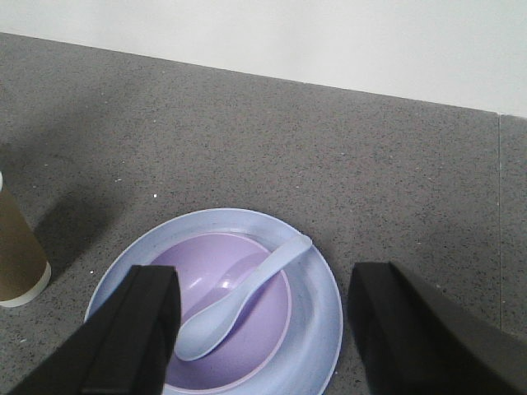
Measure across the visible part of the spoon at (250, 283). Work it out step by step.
Physical span ≈ 14.8 cm
Edges: (178, 357), (300, 234)
Span in pixels = √((300 - 178)² + (357 - 234)²) = 173 px
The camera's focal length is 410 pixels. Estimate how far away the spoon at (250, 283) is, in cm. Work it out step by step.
Distance from the camera = focal length · physical span / span in pixels = 410 · 14.8 / 173 = 35.1 cm
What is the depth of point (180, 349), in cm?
35.5
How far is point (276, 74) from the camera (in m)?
0.652
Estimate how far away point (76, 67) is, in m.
0.711
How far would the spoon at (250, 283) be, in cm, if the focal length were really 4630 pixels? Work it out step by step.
Distance from the camera = focal length · physical span / span in pixels = 4630 · 14.8 / 173 = 396.1 cm
